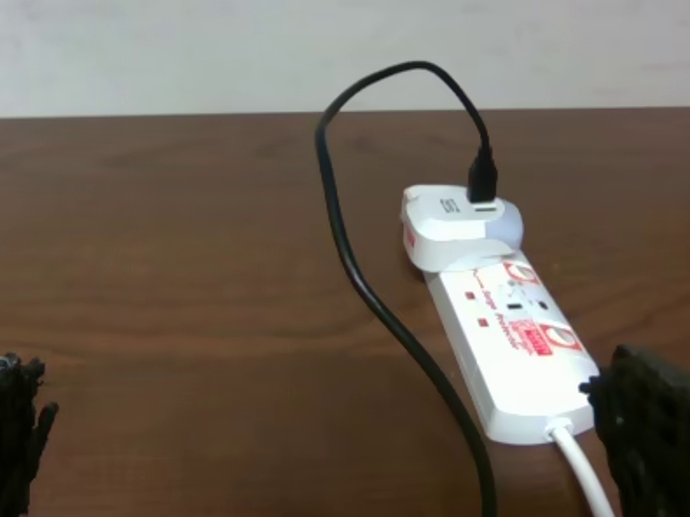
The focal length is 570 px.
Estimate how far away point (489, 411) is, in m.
0.272
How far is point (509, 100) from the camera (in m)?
0.633
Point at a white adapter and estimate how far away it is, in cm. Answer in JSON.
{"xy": [524, 360], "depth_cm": 28.7}
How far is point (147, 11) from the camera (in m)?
0.560
